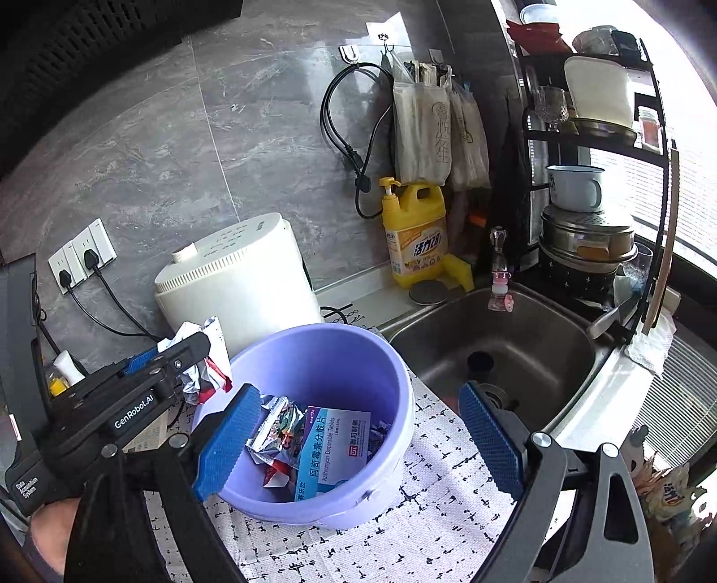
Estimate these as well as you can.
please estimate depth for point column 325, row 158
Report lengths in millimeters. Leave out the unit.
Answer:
473
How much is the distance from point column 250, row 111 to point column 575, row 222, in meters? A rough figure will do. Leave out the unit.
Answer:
0.62
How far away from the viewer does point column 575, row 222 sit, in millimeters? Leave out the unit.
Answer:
372
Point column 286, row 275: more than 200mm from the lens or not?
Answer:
yep
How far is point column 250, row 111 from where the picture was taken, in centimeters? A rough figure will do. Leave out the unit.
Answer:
37
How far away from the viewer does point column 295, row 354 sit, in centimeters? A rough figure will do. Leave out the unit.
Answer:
29
